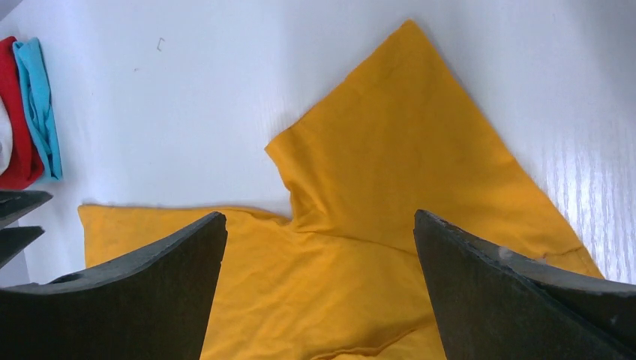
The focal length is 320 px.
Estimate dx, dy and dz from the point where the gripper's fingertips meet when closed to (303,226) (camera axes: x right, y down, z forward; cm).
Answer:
(-1.5, 2.3, 13.9)

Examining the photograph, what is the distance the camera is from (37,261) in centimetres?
59.0

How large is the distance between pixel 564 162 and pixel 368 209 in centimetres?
13.2

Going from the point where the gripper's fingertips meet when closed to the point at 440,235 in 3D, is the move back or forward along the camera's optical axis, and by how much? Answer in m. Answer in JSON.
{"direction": "back", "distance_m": 0.032}

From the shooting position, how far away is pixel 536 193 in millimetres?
201

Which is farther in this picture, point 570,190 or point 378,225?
point 378,225

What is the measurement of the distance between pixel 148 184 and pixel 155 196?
20mm

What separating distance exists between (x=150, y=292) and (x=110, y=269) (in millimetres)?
11

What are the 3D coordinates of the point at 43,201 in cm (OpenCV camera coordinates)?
(-35.2, 2.5, 40.5)

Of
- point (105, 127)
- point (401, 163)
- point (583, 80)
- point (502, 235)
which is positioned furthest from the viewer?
point (105, 127)

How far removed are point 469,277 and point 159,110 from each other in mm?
378

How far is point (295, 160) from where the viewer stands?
0.286 meters

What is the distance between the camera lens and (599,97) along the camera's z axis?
18.2cm

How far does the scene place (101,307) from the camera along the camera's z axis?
0.065 meters

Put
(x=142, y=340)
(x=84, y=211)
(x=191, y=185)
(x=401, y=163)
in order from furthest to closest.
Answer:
(x=84, y=211), (x=191, y=185), (x=401, y=163), (x=142, y=340)

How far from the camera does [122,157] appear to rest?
0.419 m

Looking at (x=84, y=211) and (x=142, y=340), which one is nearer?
(x=142, y=340)

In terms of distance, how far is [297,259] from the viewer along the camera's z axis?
0.298 m

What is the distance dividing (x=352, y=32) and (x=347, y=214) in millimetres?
144

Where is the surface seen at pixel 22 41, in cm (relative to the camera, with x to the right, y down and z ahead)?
(-48.6, -22.8, 52.1)

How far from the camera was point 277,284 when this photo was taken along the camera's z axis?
0.313m

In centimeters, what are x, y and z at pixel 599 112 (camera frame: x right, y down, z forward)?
(16.0, -4.0, 18.2)

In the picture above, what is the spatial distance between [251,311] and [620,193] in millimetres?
314

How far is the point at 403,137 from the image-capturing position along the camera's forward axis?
0.238 metres

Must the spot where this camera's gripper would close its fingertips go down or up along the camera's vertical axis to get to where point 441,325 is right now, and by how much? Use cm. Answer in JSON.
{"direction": "down", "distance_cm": 3.6}

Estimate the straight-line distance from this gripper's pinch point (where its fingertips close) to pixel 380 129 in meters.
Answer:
0.121
